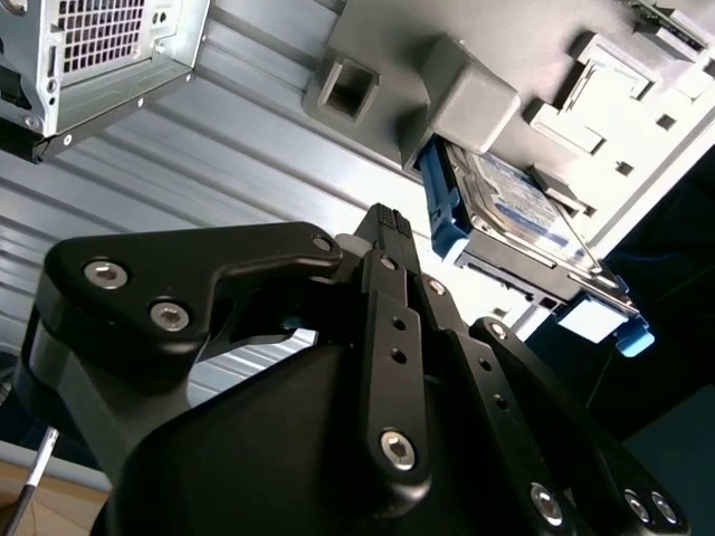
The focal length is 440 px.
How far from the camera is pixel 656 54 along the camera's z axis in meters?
0.284

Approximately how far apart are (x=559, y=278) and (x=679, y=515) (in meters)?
0.137

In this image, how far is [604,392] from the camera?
1576mm

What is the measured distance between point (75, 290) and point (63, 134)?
14.7 cm

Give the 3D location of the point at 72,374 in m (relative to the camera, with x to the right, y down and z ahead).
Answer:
(-0.047, 0.018, 0.072)

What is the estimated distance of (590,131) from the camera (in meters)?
0.305

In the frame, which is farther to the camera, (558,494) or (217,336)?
(217,336)

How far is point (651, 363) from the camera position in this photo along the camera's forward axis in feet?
4.903

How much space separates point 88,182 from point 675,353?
5.702ft

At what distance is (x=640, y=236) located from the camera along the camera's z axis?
1204 mm

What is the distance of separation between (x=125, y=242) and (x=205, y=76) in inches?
10.81

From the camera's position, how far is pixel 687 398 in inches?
61.79

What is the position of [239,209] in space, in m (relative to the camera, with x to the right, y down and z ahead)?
(-0.098, -0.047, 0.370)

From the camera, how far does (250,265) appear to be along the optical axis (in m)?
0.093

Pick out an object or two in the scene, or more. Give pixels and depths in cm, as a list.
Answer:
- grey fixture (391,27): 28.7 cm
- disk (524,211): 24.6 cm

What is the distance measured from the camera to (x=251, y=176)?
354 mm

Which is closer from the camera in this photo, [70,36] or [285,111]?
[70,36]

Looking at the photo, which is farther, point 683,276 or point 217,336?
point 683,276
